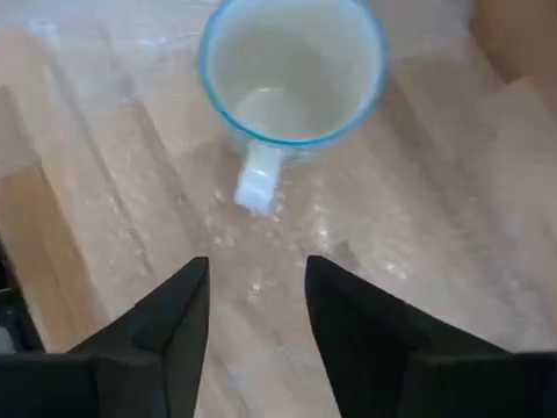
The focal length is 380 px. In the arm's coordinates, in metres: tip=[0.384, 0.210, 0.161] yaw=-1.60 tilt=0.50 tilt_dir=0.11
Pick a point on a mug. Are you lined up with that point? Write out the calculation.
Mug: pixel (303, 88)
Going straight down, the gripper lands at: (257, 268)
Gap right in the picture ≈ 0.035 m
Gap up in the picture ≈ 0.131 m
Picture right, in the arm's axes = (cos(yaw), sin(yaw)) = (cos(-1.60), sin(-1.60)) = (-0.029, -1.000)
Picture up, in the arm's axes = (-sin(yaw), cos(yaw)) = (1.000, -0.029)
Move = gap right · picture right + gap up · picture up = 0.035 · (-0.029, -1.000) + 0.131 · (1.000, -0.029) = (0.130, -0.039) m
Target = tip + move = (0.384, 0.210) + (0.130, -0.039) = (0.514, 0.171) m
Distance to move = √(0.130² + (-0.039)²) = 0.136 m
Lined up (within 0.02 m)? 0.136 ≥ 0.02, so no
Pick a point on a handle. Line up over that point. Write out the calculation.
Handle: pixel (262, 167)
Going straight down, the gripper lands at: (257, 268)
Gap right in the picture ≈ 0.003 m
Gap up in the picture ≈ 0.048 m
Picture right, in the arm's axes = (cos(yaw), sin(yaw)) = (cos(-1.60), sin(-1.60)) = (-0.029, -1.000)
Picture up, in the arm's axes = (-sin(yaw), cos(yaw)) = (1.000, -0.029)
Move = gap right · picture right + gap up · picture up = 0.003 · (-0.029, -1.000) + 0.048 · (1.000, -0.029) = (0.048, -0.004) m
Target = tip + move = (0.384, 0.210) + (0.048, -0.004) = (0.432, 0.206) m
Distance to move = √(0.048² + (-0.004)²) = 0.048 m
Lined up before moving (within 0.02 m)? 0.048 ≥ 0.02, so no
